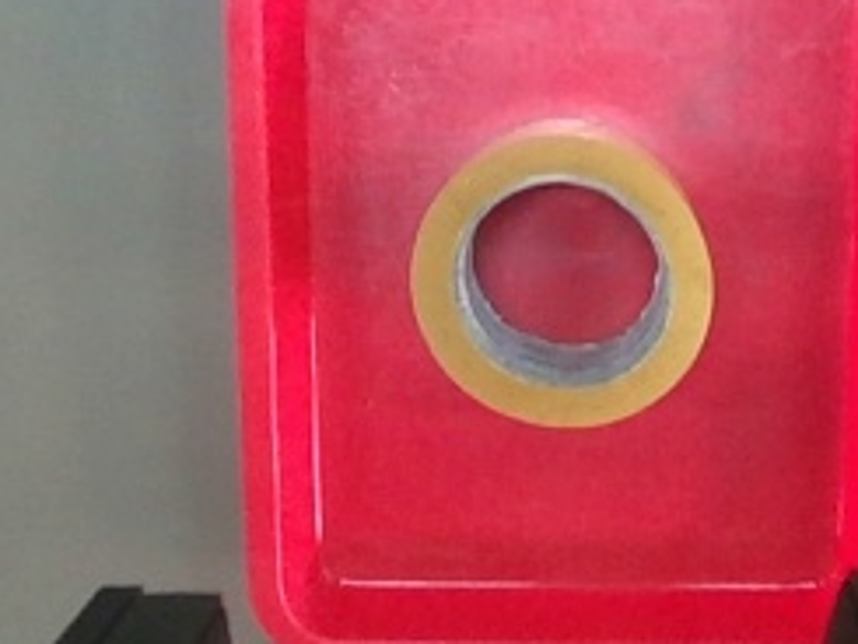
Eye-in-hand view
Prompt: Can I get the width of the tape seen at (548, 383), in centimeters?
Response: My estimate is 11.0 centimeters.

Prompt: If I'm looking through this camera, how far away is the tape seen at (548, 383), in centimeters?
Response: I'd say 50.7 centimeters.

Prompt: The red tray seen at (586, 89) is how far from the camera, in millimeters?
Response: Maybe 534 millimeters.

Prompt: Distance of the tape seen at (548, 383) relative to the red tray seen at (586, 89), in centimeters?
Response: Roughly 11.6 centimeters.

